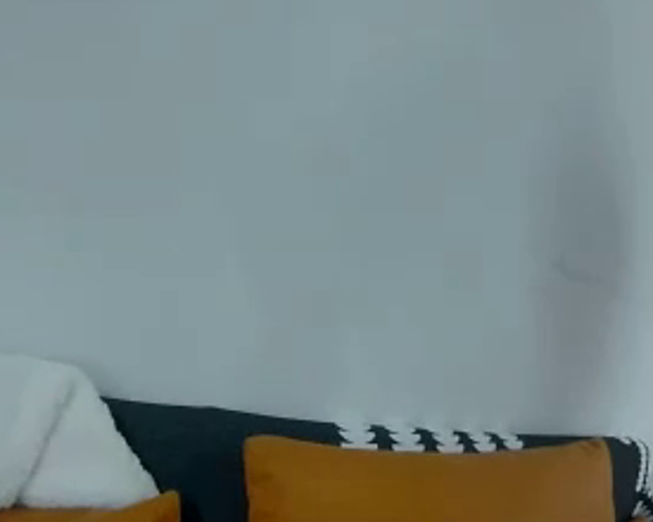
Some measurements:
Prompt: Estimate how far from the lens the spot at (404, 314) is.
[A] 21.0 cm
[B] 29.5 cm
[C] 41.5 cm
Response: C

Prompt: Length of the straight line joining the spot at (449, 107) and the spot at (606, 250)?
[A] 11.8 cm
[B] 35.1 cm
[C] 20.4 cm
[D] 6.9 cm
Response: B

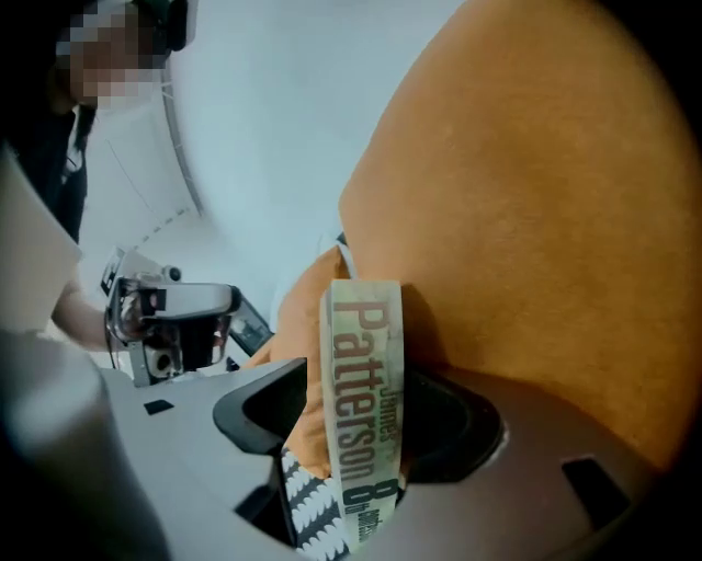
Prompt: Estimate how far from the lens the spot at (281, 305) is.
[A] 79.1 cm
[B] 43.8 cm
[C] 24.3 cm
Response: B

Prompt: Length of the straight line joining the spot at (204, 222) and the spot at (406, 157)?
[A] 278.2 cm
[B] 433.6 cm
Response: A

